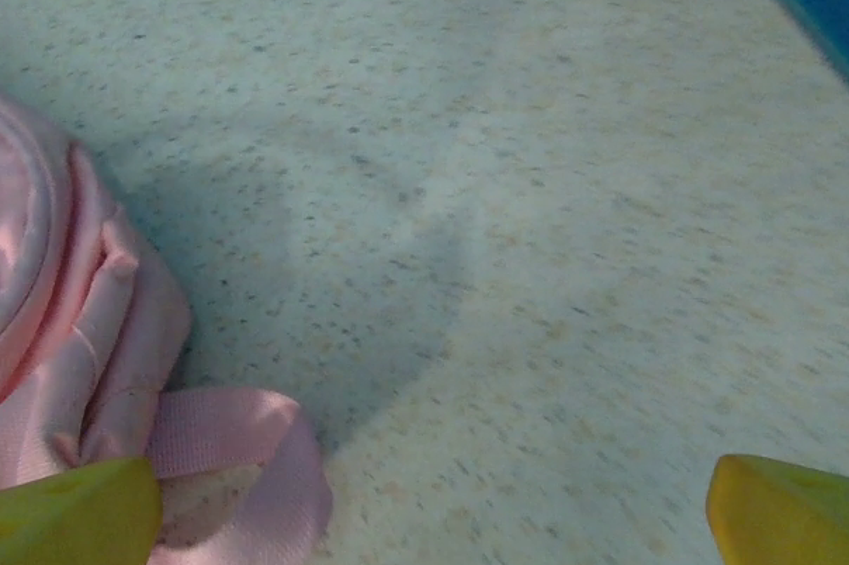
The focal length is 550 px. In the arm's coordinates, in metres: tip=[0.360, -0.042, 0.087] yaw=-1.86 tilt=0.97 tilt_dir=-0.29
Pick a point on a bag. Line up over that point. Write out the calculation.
Bag: at (82, 315)
Where the gripper would land: (431, 528)
Error right in the image ≈ -0.091 m
Error up in the image ≈ 0.048 m
Image right, in the arm's axes = (cos(yaw), sin(yaw)) = (cos(-1.86), sin(-1.86)) = (-0.285, -0.958)
Image up, in the arm's axes = (-sin(yaw), cos(yaw)) = (0.958, -0.285)
Move = error right * image right + error up * image up = -0.091 * (-0.285, -0.958) + 0.048 * (0.958, -0.285) = (0.072, 0.073) m
New position = tip + move = (0.360, -0.042) + (0.072, 0.073) = (0.432, 0.031) m
Length of the move = sqrt(0.072^2 + 0.073^2) = 0.103 m
Already lined up (within 0.02 m)? 0.103 >= 0.02, so no
